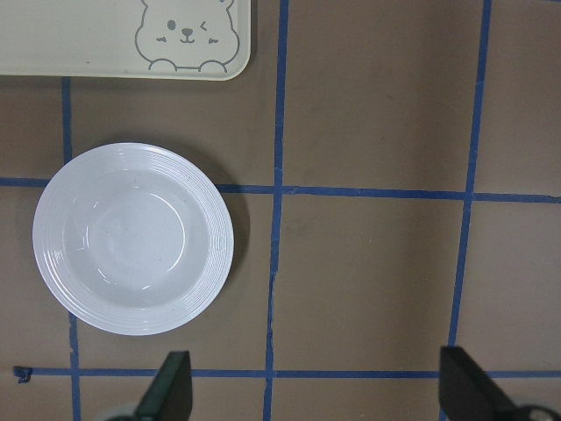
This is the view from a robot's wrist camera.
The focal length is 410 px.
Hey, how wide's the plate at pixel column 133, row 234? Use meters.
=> Probably around 0.223 meters.
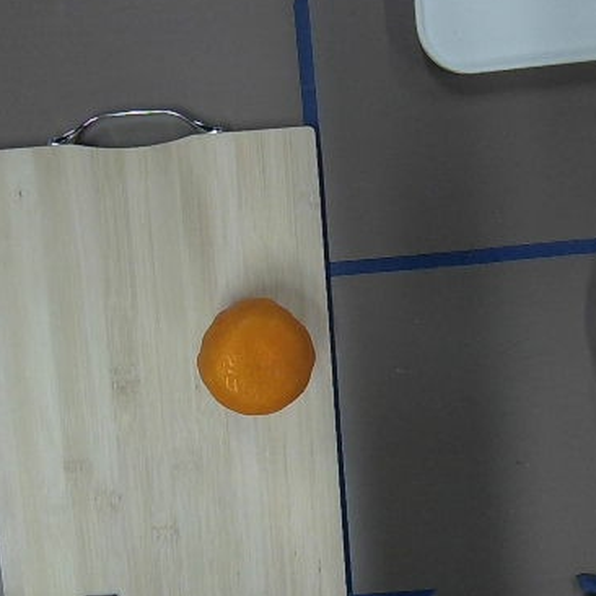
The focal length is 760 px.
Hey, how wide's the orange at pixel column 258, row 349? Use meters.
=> Probably around 0.069 meters.
